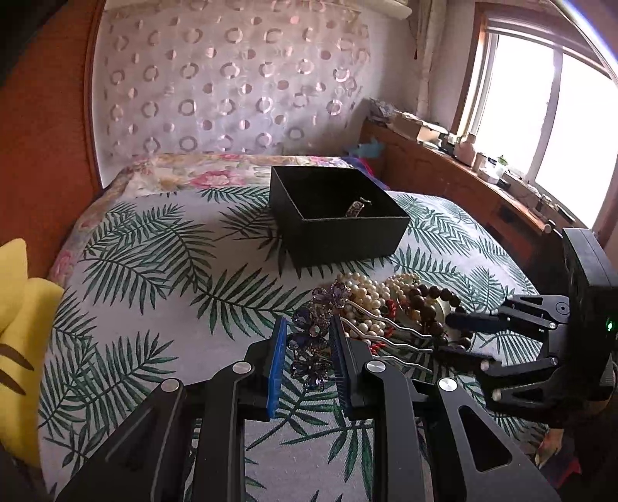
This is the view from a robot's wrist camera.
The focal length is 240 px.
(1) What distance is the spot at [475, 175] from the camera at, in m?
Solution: 1.11
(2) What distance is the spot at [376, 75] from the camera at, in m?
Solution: 1.65
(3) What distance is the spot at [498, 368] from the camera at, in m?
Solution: 0.11
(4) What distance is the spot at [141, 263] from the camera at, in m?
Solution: 0.20
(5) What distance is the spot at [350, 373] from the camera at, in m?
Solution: 0.08
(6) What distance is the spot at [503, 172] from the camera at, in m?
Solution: 1.15
